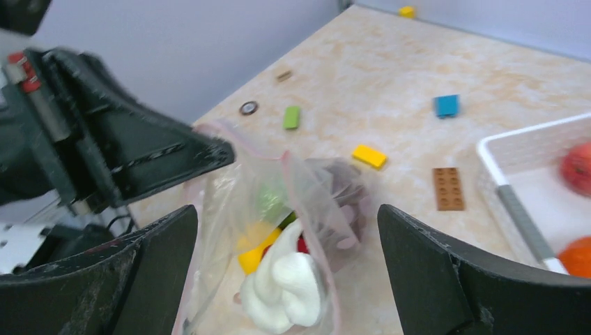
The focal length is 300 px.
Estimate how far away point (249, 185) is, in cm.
24.7
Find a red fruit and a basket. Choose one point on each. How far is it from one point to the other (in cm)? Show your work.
Red fruit: at (575, 165), depth ~ 34.1 cm
Basket: at (540, 212), depth ~ 36.2 cm
Gap in the image plane ~ 6.1 cm
Depth gap = 36.2 - 34.1 = 2.1 cm
Total distance = sqrt(gap in the image plane**2 + depth gap**2) = sqrt(6.1**2 + 2.1**2) = 6.5 cm
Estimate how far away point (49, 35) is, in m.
0.48
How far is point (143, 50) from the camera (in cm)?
57.3
